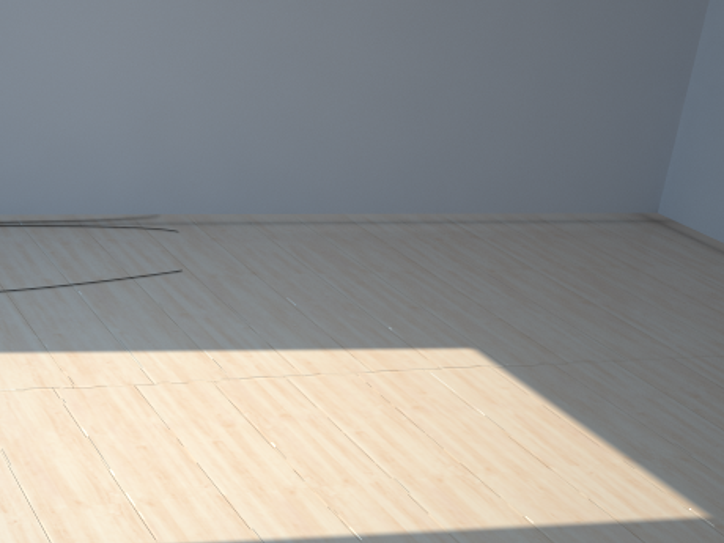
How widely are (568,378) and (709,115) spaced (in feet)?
7.79

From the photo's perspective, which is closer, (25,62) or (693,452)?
(693,452)

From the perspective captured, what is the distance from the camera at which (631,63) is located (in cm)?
658

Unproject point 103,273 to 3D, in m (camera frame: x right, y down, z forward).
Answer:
(-0.94, 0.00, 5.05)

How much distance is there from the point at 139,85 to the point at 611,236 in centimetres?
233

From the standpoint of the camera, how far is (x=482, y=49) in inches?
244

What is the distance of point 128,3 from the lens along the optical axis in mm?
5385

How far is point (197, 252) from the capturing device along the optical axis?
545 centimetres

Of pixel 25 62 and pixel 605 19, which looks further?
pixel 605 19

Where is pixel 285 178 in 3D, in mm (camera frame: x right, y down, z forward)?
(-325, -391, 5955)

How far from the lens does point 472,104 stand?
247 inches

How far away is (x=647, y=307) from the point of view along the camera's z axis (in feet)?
18.4

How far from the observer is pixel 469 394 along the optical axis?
4.45 meters

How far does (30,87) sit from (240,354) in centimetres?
155

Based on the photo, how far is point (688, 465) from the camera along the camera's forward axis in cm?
418

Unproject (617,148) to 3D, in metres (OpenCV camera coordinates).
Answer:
(1.17, -0.56, 6.71)

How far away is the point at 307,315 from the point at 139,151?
3.81ft

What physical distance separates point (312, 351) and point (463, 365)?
0.51 metres

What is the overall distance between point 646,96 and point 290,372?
295 cm

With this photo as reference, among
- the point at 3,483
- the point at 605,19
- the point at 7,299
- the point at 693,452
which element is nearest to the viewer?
the point at 3,483

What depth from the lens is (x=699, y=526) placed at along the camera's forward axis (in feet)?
12.4

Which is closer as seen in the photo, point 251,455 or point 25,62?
point 251,455

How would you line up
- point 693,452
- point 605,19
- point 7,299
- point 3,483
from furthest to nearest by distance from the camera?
point 605,19
point 7,299
point 693,452
point 3,483
